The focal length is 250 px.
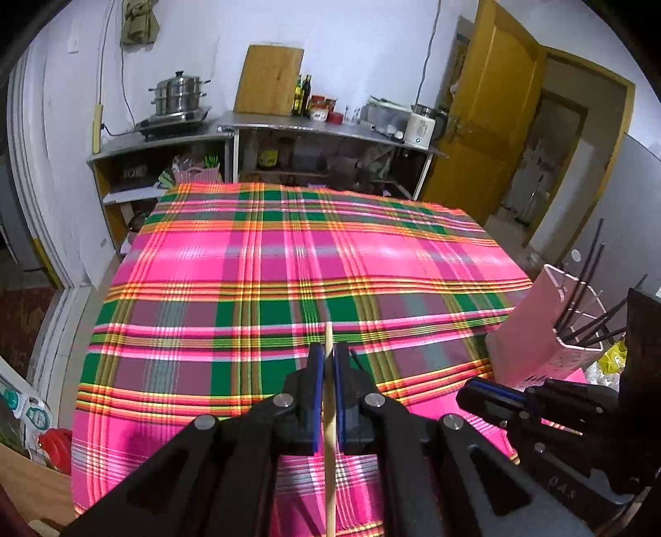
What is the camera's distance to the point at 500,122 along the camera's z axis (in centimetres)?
112.6

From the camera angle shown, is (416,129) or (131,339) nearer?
(131,339)

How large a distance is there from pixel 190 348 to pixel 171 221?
0.825ft

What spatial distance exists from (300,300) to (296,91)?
1362 millimetres

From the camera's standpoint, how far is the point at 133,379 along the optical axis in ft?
0.592

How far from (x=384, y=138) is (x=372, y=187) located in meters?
0.321

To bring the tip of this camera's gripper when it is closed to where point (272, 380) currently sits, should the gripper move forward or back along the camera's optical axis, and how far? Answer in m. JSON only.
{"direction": "forward", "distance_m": 0.089}

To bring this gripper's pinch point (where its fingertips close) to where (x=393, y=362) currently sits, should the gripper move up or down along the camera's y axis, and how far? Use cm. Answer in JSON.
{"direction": "down", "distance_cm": 4.9}

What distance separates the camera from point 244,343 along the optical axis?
0.240 m

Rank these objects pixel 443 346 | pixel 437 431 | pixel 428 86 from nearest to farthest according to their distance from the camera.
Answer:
pixel 437 431, pixel 443 346, pixel 428 86

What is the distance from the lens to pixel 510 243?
7.435 feet

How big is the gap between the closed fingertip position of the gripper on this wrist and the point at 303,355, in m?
0.121

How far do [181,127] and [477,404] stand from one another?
3.987 feet

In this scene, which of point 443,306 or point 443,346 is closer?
point 443,346

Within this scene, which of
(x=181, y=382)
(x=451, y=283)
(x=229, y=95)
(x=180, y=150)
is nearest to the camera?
(x=181, y=382)

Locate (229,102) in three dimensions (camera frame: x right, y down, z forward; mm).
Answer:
(-547, -1021, 1084)

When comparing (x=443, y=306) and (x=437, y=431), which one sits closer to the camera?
(x=437, y=431)

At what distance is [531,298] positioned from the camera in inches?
8.96

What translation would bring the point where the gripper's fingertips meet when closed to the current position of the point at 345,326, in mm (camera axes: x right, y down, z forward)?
(22, 12, 145)

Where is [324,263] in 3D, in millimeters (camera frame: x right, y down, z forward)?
(-2, -28, 341)

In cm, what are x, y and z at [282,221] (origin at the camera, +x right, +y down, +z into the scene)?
(-7.2, -10.4, 40.8)

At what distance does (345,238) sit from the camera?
394 millimetres

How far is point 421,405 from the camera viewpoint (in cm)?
22.4

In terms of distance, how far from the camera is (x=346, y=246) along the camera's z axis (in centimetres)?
37.5

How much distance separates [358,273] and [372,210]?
0.211 metres

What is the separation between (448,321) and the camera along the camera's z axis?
1.013ft

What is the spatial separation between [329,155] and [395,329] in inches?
53.44
